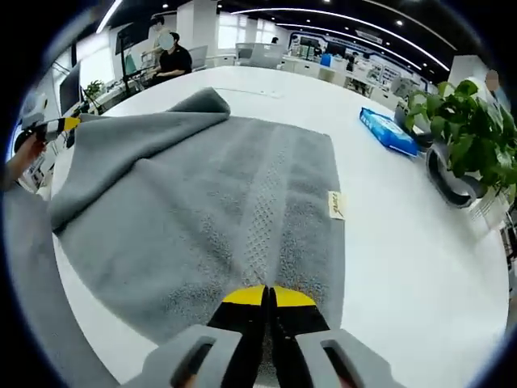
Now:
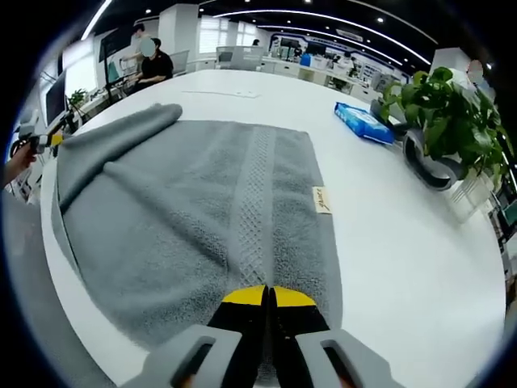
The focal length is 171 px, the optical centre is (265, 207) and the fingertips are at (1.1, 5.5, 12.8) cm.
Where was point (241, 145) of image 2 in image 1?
[262, 142]
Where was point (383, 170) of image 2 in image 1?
[403, 182]
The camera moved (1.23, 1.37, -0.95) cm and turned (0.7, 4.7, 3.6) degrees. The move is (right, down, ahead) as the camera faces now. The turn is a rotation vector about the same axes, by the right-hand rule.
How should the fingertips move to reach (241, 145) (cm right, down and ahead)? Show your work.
Match in image 1: (262, 142)
Lens distortion: small
Without the rotation = (262, 142) rotated by (-0.7, -4.7, -3.6) degrees = (244, 145)
Parallax in x = 244 - 241 = 3 px, too small to triangulate
Estimated depth ≈ 22.0 cm
Right of the camera ≈ -3.3 cm
Down from the camera ≈ -8.5 cm
From the fingertips = (right, down, depth) - fingertips = (-3.3, -8.5, 22.0) - (1.1, 5.5, 12.8) = (-4.4, -14.0, 9.2) cm
If I closed now, would that point be between the fingertips? no
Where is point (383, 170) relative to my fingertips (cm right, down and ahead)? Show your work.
Match in image 1: (403, 182)
Lens distortion: too large to triangulate
Estimated depth ≈ 24.5 cm
Right of the camera ≈ 20.7 cm
Down from the camera ≈ -6.4 cm
From the fingertips = (right, down, depth) - fingertips = (20.7, -6.4, 24.5) - (1.1, 5.5, 12.8) = (19.6, -11.9, 11.7) cm
If I closed now, would that point be between the fingertips? no
